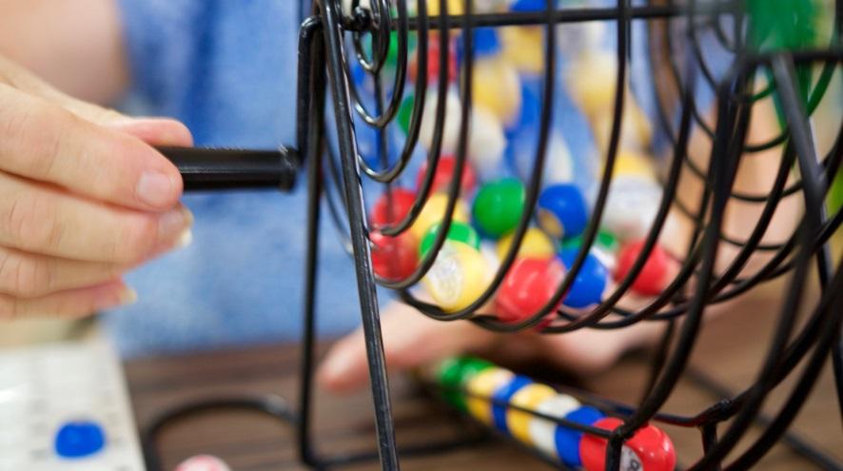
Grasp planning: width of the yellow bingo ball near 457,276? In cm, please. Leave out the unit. 2.0
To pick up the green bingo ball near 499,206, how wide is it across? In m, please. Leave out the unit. 0.022
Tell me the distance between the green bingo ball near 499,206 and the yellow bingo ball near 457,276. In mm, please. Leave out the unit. 74
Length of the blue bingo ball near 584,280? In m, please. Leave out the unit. 0.018
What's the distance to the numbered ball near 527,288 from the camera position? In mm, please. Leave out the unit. 402
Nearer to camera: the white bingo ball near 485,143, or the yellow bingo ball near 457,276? yellow bingo ball
